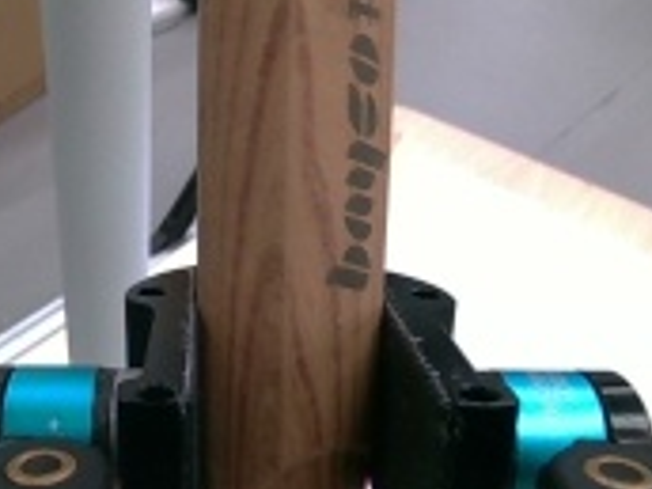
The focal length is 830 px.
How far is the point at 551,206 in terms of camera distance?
793mm

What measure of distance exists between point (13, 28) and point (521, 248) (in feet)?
5.217

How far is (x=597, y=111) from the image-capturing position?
2.512 m

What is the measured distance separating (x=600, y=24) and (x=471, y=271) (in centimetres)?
261.5

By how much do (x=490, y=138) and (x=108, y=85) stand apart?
222.9 centimetres

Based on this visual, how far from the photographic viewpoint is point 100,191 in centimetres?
15.5

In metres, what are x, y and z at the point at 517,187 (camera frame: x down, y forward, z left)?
(-0.052, 0.816, -0.176)

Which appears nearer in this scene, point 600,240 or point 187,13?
point 600,240

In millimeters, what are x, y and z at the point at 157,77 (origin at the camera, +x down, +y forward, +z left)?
(-463, 2283, 473)

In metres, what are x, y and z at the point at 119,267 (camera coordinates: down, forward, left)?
(0.005, 0.166, 0.043)

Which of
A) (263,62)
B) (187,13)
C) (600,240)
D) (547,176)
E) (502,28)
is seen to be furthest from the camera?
(502,28)

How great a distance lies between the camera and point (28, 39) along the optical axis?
1.978 m

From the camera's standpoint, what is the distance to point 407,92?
2457mm

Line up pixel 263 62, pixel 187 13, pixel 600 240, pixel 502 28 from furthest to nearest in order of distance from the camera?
pixel 502 28 > pixel 187 13 > pixel 600 240 > pixel 263 62

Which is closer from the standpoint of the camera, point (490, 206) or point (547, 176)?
point (490, 206)

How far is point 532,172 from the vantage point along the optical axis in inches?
33.11

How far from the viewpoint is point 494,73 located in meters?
2.631

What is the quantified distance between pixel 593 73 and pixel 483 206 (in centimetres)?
213.6

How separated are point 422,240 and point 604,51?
2400mm

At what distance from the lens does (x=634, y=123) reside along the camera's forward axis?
8.203 feet

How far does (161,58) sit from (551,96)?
114.5 centimetres

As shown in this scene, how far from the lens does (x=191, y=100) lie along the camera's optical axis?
220.9 cm
